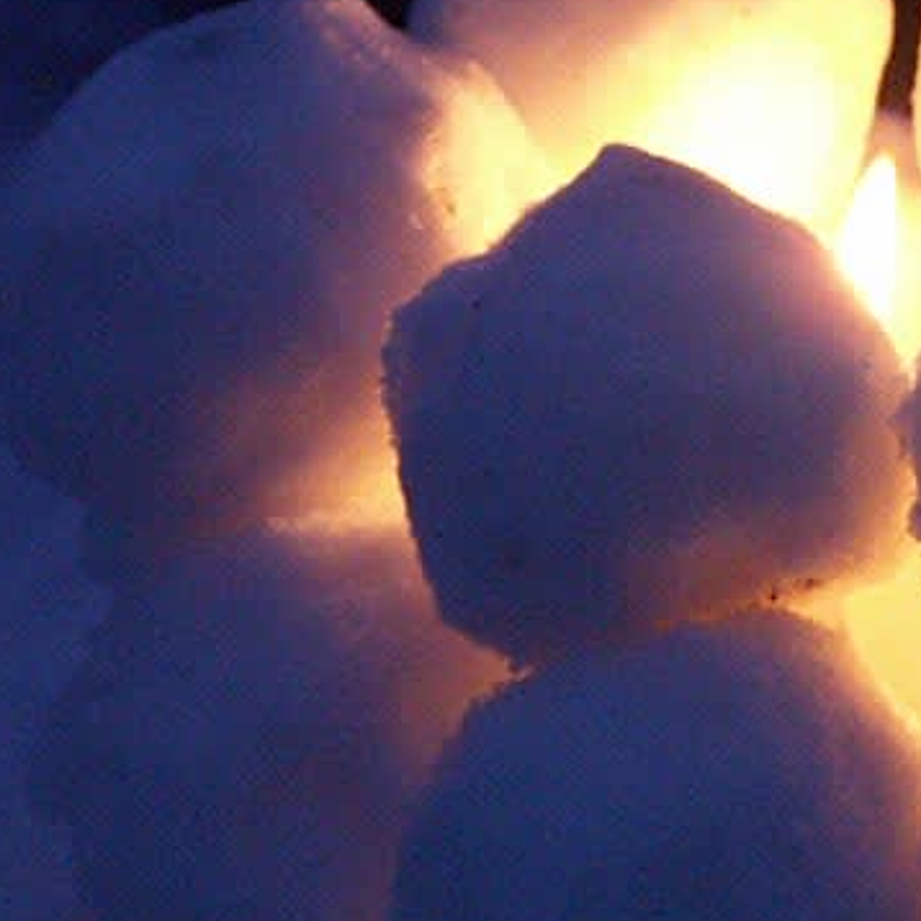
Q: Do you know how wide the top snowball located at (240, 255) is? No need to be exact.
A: 10 cm.
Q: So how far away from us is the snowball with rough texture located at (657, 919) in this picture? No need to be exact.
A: 67 cm.
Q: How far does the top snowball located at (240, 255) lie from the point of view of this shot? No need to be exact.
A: 73 cm.
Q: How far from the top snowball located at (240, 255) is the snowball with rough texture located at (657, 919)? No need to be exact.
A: 15 cm.
